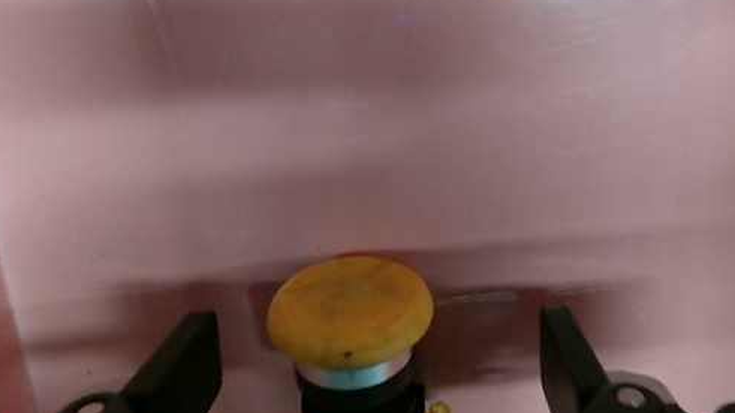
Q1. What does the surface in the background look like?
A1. It is a smooth, mostly plain pinkish surface with dark shadows or reflections on it.

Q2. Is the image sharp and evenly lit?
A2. No, it is rather soft and grainy, with dim, uneven lighting.

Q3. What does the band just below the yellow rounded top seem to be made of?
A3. It seems to be made of shiny, silvery metal.

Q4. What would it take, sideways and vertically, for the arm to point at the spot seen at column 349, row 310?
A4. Left: 7 millimeters, up: 17 millimeters.

